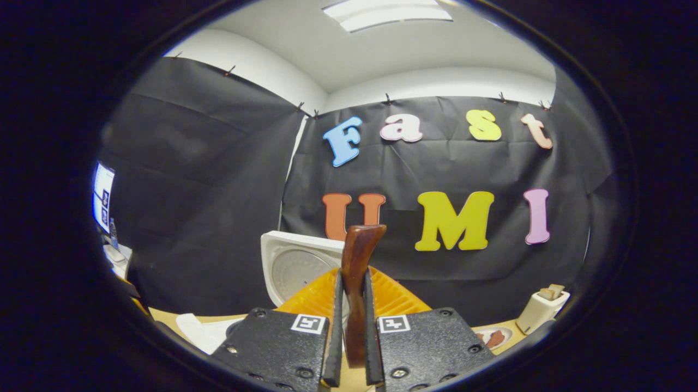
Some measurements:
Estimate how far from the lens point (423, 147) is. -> around 81.1 centimeters
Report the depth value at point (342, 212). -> around 81.9 centimeters
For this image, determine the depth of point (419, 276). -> around 67.4 centimeters
